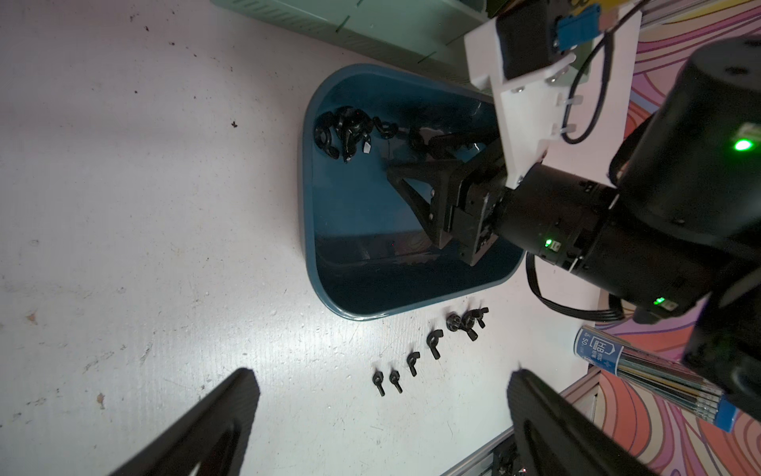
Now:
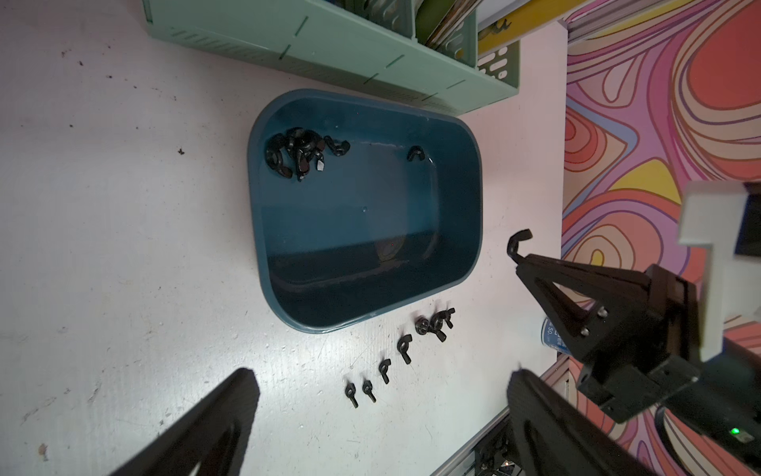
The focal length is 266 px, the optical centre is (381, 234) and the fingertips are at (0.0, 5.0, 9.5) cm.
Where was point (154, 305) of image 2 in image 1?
[202, 275]
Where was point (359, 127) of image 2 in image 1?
[409, 109]
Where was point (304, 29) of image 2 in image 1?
out of view
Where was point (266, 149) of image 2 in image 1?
[316, 127]
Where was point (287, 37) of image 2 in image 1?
[347, 8]
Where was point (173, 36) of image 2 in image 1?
[234, 3]
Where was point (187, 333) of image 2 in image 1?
[230, 305]
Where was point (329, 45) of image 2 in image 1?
[390, 17]
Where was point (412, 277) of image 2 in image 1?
[448, 272]
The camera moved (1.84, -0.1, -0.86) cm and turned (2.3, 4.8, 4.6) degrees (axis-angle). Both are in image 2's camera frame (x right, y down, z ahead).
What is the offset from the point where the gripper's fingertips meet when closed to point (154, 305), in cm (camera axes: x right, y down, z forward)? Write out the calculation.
Same point in image 1: (202, 275)
Lens distortion: small
Without the rotation = (202, 275) rotated by (-2.3, -4.8, -4.6) degrees = (171, 305)
Shift in x = 171 - 154 = 17 px
Pixels from centre = 171 - 381 = -210 px
Depth = (focal length × move right - pixels from centre × move ahead) / shift = (266 × 1.84 - (-210) × (-0.86)) / 17 = (489.44 - 180.6) / 17 = 308.84 / 17 = 18.2 cm
Right of the camera ≈ -15.6 cm
Down from the camera ≈ 4.6 cm
Offset = (right, down, depth) - fingertips = (-15.6, 4.6, 18.2) - (0.0, 5.0, 9.5) = (-15.6, -0.4, 8.7) cm
If I closed now, would that point be between the fingertips? no
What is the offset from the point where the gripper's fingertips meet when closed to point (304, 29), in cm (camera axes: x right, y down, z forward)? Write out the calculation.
Same point in image 1: out of view, so can't triangulate
Depth ≈ 17.6 cm
Right of the camera ≈ -5.1 cm
Down from the camera ≈ -12.7 cm
Offset = (right, down, depth) - fingertips = (-5.1, -12.7, 17.6) - (0.0, 5.0, 9.5) = (-5.1, -17.7, 8.1) cm
If I closed now, would that point be between the fingertips? no
